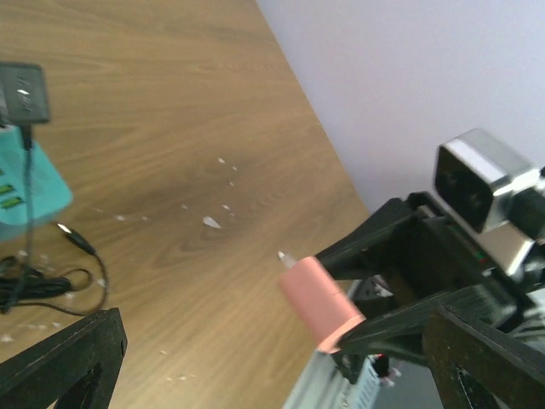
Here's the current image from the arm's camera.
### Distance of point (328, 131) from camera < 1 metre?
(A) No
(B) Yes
B

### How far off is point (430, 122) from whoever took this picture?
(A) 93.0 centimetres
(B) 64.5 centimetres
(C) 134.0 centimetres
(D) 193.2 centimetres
B

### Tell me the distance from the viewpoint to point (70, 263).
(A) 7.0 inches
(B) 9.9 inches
B

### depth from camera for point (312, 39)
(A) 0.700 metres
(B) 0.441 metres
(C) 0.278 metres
A

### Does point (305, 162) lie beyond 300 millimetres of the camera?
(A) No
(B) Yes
B

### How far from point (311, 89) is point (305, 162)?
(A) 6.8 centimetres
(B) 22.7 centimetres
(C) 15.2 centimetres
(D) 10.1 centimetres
B

